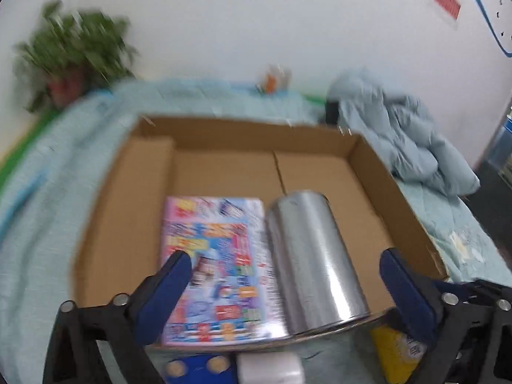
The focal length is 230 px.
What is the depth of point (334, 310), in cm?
17.5
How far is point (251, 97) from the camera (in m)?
0.691
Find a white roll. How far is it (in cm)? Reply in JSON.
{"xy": [269, 378], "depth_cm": 14.2}
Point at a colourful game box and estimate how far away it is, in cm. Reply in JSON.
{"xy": [214, 267], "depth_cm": 22.4}
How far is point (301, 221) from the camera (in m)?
0.242
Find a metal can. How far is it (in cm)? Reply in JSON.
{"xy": [314, 260], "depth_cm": 21.2}
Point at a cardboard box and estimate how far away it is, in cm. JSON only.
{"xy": [391, 186], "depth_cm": 36.4}
